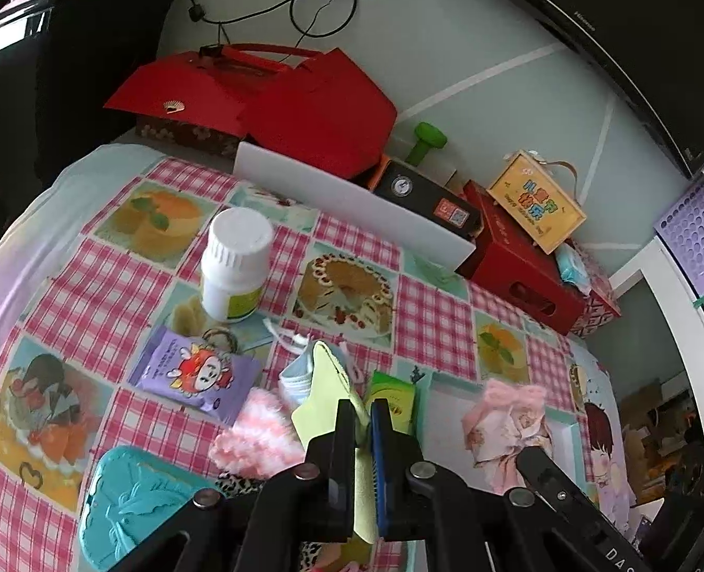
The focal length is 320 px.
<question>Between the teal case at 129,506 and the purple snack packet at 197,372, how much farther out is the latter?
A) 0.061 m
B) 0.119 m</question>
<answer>B</answer>
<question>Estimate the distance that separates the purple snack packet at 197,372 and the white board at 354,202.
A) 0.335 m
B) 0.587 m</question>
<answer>A</answer>
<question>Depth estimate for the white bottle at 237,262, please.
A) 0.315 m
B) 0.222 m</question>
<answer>B</answer>
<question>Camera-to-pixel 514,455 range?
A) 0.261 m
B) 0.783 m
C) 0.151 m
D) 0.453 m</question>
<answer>C</answer>
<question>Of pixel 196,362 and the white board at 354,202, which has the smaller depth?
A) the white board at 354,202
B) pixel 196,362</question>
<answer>B</answer>
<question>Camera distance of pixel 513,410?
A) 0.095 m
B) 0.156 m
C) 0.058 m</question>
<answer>B</answer>
